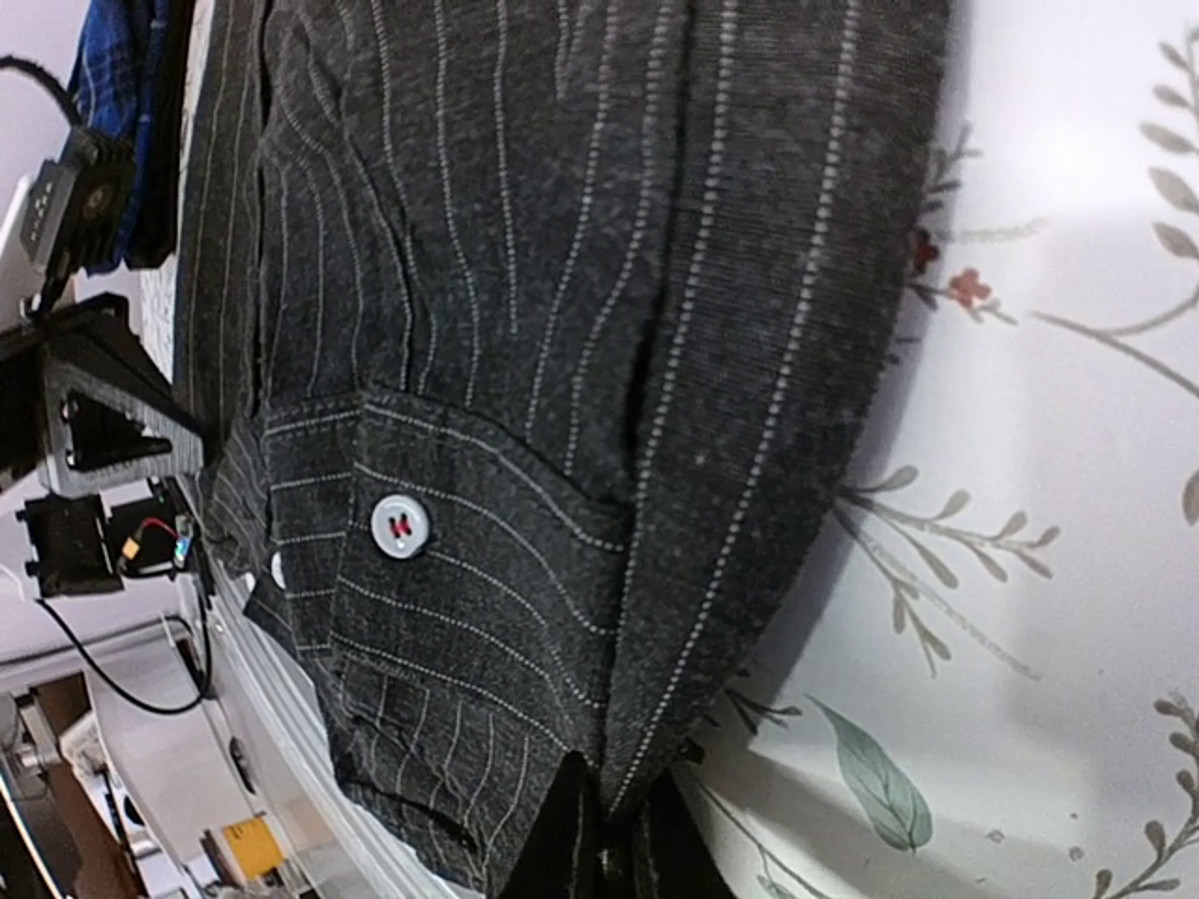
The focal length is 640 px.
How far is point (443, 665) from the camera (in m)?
0.108
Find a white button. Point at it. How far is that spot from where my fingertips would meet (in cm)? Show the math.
Where the fingertips would meet: at (611, 772), depth ≈ 9.3 cm
White button: at (398, 523), depth ≈ 10.5 cm
Ahead = object depth - fingertip depth = 10.5 - 9.3 = 1.2 cm
Right of the fingertips ≈ -3.6 cm
Down from the fingertips ≈ -3.9 cm
Distance = √(ahead² + right² + down²) = √(1.2² + (-3.6)² + (-3.9)²) = 5.4 cm
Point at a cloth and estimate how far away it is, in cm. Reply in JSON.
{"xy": [538, 270], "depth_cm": 8.0}
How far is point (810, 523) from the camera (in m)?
0.066
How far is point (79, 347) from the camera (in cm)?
18.5
